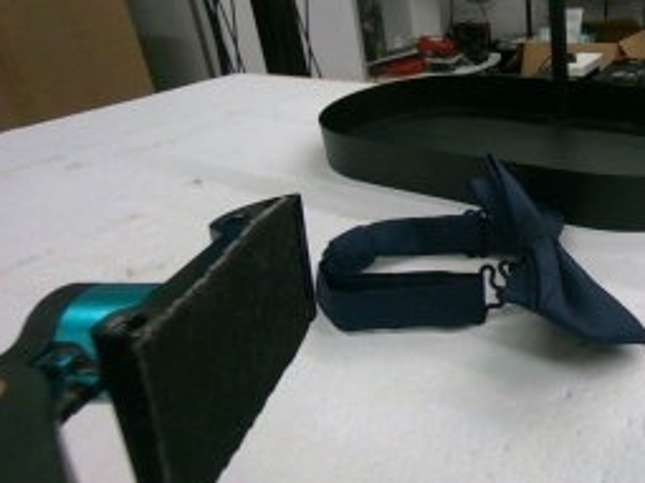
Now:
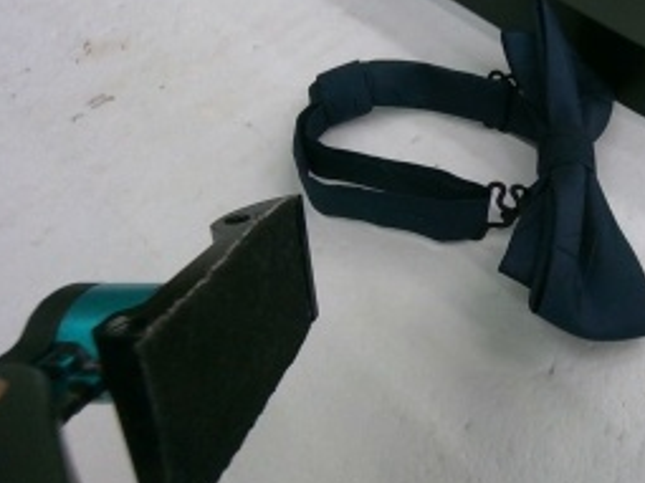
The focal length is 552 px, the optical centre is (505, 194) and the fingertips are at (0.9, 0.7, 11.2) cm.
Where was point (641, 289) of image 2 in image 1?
[621, 309]
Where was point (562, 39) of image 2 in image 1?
[513, 178]
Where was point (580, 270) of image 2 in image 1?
[567, 300]
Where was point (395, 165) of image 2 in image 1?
[402, 276]
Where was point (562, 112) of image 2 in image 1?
[524, 213]
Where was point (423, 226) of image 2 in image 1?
[432, 316]
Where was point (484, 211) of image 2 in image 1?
[481, 293]
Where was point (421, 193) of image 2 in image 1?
[426, 284]
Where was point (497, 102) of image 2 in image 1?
[473, 232]
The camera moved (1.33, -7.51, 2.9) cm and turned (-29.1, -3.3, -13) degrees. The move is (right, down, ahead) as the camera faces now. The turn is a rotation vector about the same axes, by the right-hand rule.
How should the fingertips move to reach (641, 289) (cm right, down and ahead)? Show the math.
In image 1: (621, 309)
Lens distortion: small
With the camera's turn undone = (621, 309) rotated by (29.1, 3.3, 13) degrees = (660, 52)
Parallax in y = 52 - 289 = -237 px
Pixels from centre = 52 - 194 = -142 px
Depth = (focal length * move down - pixels from centre * move ahead) / parallax = (552 * (-7.51) - (-142) * 2.9) / (-237) = (-4145.52 - (-411.8)) / (-237) = -3733.72 / (-237) = 15.8 cm
Right of the camera = (x - centre x) * depth / focal length = (641 - 505) * 15.8 / 552 = 3.9 cm
Down from the camera = (y - centre y) * depth / focal length = (289 - 194) * 15.8 / 552 = 2.7 cm
Offset = (right, down, depth) - fingertips = (3.9, 2.7, 15.8) - (0.9, 0.7, 11.2) = (3.0, 2.0, 4.6) cm
Between the fingers? no
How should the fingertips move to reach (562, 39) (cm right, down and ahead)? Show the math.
In image 1: (513, 178)
Lens distortion: small
With the camera's turn undone = (513, 178) rotated by (29.1, 3.3, 13) degrees = (589, -125)
Parallax in y = -125 - 39 = -164 px
Pixels from centre = -125 - 194 = -319 px
Depth = (focal length * move down - pixels from centre * move ahead) / parallax = (552 * (-7.51) - (-319) * 2.9) / (-164) = (-4145.52 - (-925.1)) / (-164) = -3220.42 / (-164) = 19.6 cm
Right of the camera = (x - centre x) * depth / focal length = (562 - 505) * 19.6 / 552 = 2.0 cm
Down from the camera = (y - centre y) * depth / focal length = (39 - 194) * 19.6 / 552 = -5.5 cm
Offset = (right, down, depth) - fingertips = (2.0, -5.5, 19.6) - (0.9, 0.7, 11.2) = (1.1, -6.2, 8.4) cm
Between the fingers? no
